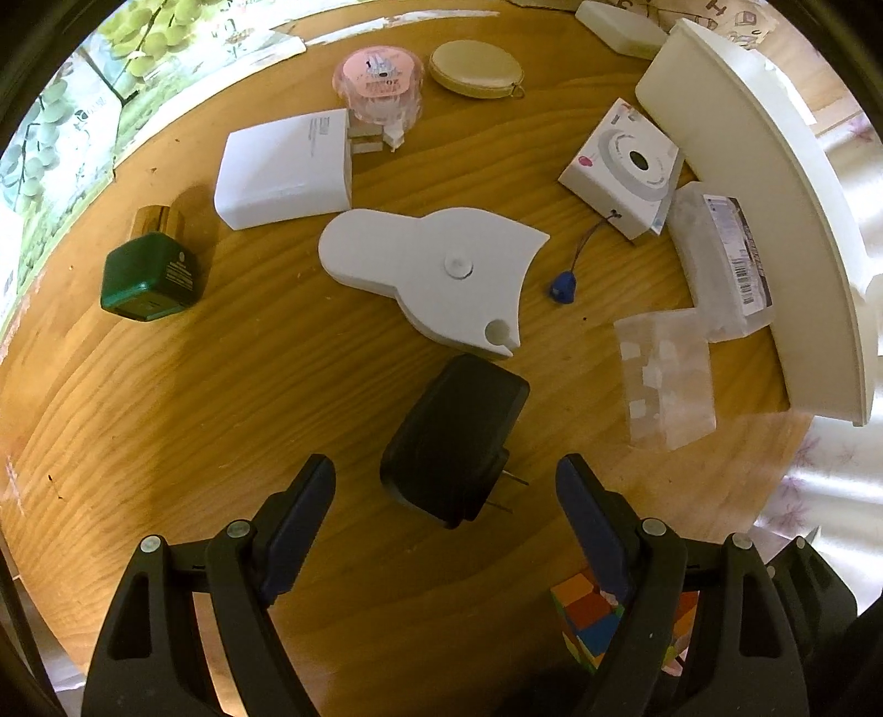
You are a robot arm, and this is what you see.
Length of the black plug adapter (longest side)? I need it in millimeters. Reply in plain English.
Answer:
A ruler laid along the black plug adapter would read about 55 millimeters.
Exceeds 57 millimeters in width: the black plug adapter? True or false?
Answer:
false
Need depth of the black plug adapter from the camera. I need it in millimeters. Reply in plain English.
Answer:
The distance between the camera and the black plug adapter comes out to 109 millimeters.
how far is the black plug adapter located at (442, 461) from the white holder located at (455, 267) in real life
I need it in millimeters. Reply in plain English.
Answer:
From the white holder located at (455, 267) to the black plug adapter located at (442, 461) it is 67 millimeters.
